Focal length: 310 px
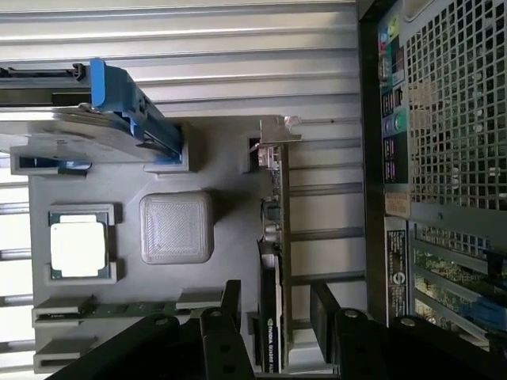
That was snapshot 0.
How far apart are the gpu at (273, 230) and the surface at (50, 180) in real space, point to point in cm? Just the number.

19.5

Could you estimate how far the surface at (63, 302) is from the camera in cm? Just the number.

24.8

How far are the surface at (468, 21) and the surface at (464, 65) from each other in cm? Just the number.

2.1

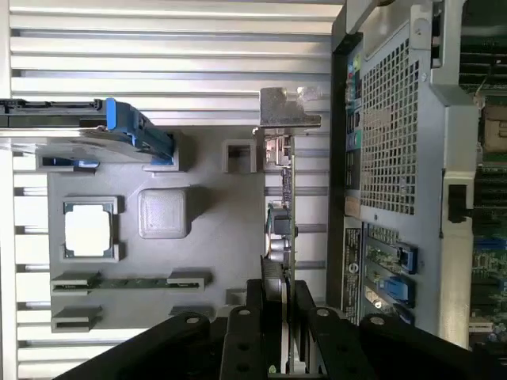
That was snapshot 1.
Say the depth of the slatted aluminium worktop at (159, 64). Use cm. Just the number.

32.0

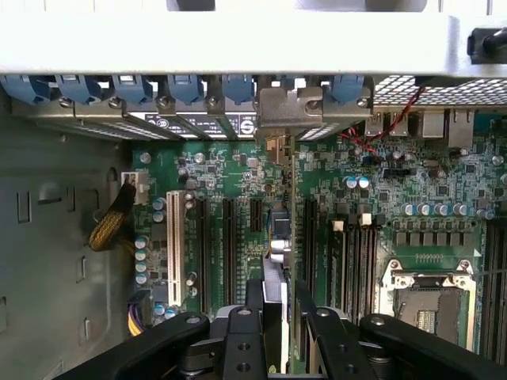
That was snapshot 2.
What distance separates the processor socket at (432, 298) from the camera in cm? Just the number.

24.3

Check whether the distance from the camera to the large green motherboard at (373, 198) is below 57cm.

Yes

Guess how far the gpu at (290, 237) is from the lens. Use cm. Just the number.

14.4

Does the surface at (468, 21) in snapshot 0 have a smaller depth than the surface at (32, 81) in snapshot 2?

No

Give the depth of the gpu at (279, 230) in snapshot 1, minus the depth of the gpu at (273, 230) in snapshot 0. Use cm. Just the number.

-5.2

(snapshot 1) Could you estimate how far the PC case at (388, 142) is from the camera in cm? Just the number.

22.0

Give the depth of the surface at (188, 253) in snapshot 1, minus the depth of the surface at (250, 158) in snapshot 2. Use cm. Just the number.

8.1

